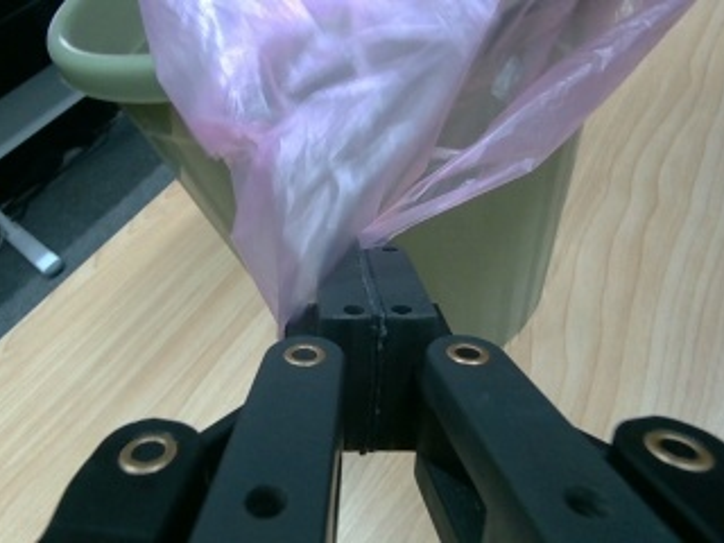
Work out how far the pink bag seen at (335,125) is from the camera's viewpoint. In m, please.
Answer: 0.097
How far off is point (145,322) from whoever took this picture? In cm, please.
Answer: 33.6
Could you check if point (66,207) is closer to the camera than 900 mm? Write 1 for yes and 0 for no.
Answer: 0
